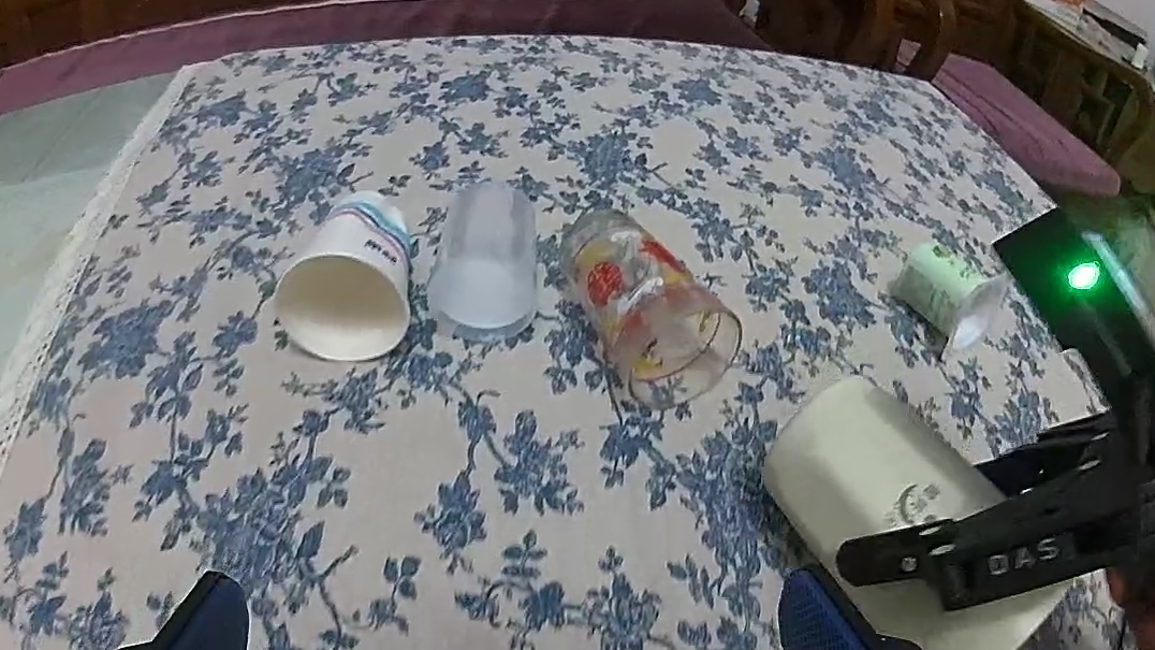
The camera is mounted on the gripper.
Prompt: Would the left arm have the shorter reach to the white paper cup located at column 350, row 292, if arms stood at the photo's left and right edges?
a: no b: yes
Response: b

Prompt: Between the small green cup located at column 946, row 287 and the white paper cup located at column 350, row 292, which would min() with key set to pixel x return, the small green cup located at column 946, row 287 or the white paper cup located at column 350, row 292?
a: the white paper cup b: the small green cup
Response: a

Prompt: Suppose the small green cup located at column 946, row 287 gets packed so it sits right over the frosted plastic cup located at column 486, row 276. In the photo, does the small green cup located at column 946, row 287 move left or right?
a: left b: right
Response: a

